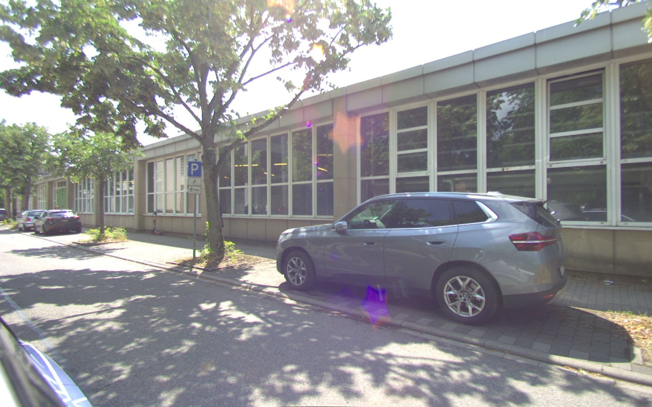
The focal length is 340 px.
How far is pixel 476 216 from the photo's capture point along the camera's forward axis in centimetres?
433

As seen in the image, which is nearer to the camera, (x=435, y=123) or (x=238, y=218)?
(x=435, y=123)

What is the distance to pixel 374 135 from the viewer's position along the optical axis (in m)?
10.2

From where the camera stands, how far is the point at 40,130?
26681 millimetres

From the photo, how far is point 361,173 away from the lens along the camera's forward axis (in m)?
10.2

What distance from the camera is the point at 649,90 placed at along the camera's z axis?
643 cm

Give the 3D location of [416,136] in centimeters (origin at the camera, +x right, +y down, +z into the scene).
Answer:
(262, -175, 930)

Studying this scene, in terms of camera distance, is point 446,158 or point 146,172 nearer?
point 446,158

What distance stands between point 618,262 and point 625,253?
19cm

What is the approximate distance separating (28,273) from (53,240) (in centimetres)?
1131

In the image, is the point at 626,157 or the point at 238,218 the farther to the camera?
the point at 238,218

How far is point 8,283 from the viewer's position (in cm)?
692

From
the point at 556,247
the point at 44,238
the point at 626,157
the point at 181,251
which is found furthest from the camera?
the point at 44,238

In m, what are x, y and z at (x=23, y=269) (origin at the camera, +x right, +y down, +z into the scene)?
(-7.64, 1.68, 8.69)

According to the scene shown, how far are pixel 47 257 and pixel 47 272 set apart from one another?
359 centimetres

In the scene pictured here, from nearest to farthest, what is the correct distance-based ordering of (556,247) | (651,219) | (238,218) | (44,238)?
(556,247)
(651,219)
(238,218)
(44,238)

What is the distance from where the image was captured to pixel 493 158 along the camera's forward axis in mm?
7820

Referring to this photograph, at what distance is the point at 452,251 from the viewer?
4.25 m

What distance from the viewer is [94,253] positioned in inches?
480

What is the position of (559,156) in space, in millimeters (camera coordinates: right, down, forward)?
(5168, -976, 7348)

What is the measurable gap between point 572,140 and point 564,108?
0.69 meters

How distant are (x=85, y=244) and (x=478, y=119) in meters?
15.7

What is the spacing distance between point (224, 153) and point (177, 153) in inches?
368
